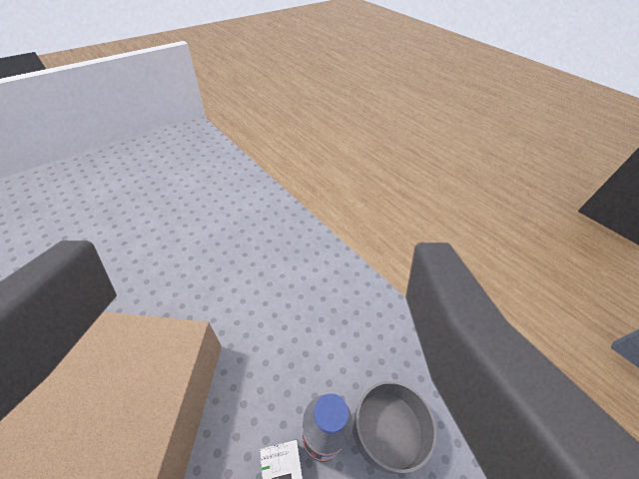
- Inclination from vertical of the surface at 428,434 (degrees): 2°
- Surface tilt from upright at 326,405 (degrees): 90°
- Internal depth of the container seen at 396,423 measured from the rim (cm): 4 centimeters
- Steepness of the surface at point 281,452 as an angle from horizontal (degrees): 0°
